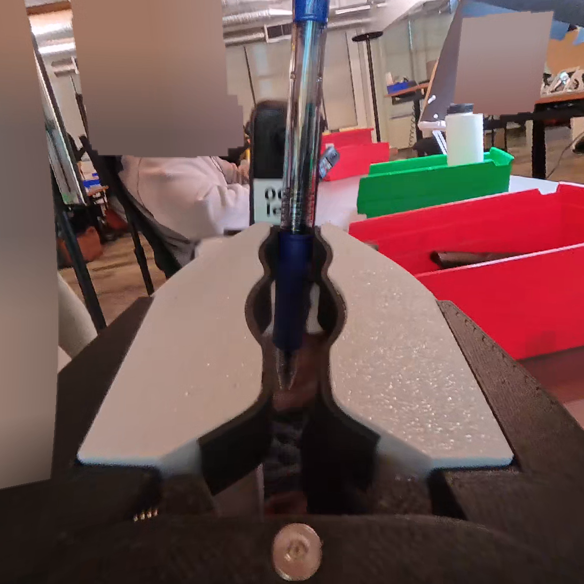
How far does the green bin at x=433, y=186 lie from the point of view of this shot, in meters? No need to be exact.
Estimated at 0.83 meters.

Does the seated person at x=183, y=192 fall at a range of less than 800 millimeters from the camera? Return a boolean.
False

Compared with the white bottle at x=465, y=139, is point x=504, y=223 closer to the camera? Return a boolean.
True

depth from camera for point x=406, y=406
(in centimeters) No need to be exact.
Its depth is about 7 centimeters.

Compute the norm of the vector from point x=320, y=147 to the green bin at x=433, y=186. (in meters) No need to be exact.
0.78 meters or so.

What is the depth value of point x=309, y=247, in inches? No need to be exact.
The camera is 5 inches from point x=309, y=247.

